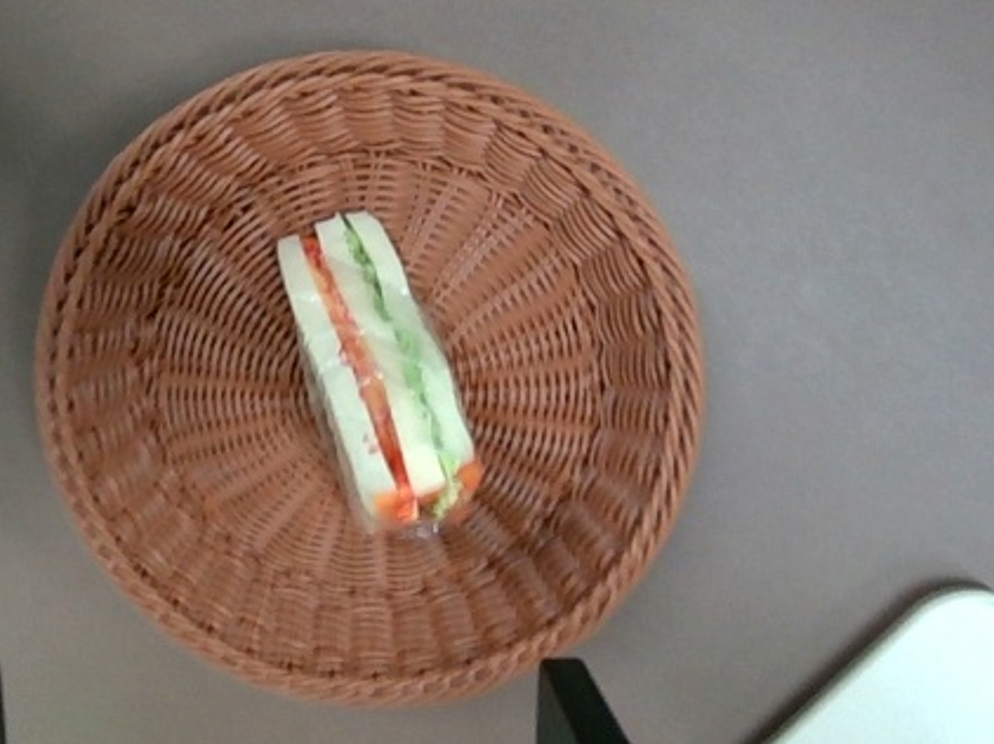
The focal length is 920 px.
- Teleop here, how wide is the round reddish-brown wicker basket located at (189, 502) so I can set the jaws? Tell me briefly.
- 0.29 m wide.
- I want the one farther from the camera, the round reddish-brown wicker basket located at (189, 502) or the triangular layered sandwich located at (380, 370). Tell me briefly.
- The round reddish-brown wicker basket, by depth.
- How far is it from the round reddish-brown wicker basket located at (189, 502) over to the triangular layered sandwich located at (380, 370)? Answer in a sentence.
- That's roughly 0.16 m.
